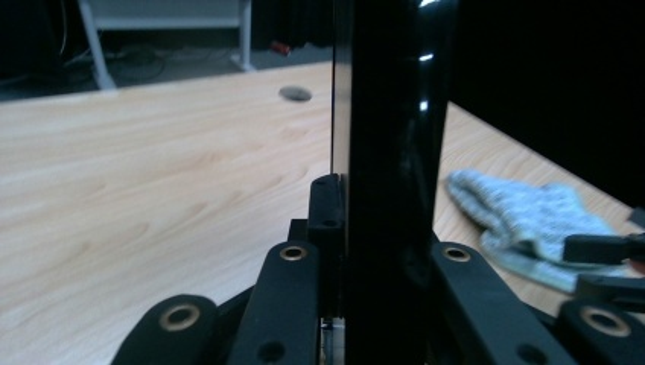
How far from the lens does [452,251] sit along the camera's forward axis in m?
0.08

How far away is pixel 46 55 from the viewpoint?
49.63 inches

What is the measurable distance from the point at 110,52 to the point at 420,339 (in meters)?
2.18

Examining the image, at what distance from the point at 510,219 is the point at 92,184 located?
37.7 cm

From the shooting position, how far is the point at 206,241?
0.892 ft

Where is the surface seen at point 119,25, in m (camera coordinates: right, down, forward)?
(-0.926, -0.719, 1.489)

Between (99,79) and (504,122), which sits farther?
(99,79)

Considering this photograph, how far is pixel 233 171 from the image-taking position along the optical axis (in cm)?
34.2

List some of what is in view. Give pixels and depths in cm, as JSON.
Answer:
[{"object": "black tray", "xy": [391, 152], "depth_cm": 5.7}]

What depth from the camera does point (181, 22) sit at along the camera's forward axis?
5.312 ft

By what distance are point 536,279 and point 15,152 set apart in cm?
49.5

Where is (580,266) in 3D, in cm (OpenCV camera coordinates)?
(24.6, 8.0, 31.4)

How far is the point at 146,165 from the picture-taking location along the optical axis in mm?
324

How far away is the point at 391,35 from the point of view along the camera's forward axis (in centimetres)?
5.3

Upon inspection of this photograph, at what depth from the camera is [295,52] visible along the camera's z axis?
2244 millimetres

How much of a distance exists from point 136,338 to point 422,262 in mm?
51

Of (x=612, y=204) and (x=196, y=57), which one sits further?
(x=196, y=57)

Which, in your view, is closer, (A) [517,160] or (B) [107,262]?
(B) [107,262]
